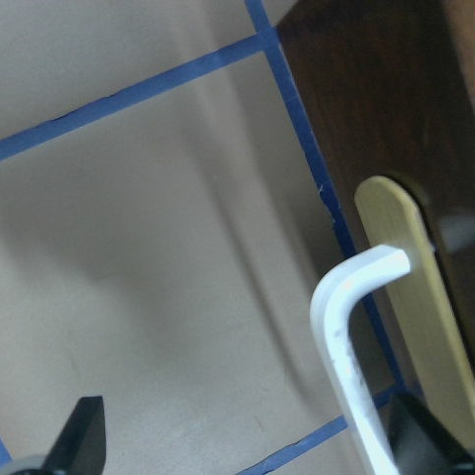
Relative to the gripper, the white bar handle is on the right.
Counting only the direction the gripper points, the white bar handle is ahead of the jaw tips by two centimetres.
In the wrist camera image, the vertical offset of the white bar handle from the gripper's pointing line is five centimetres up.
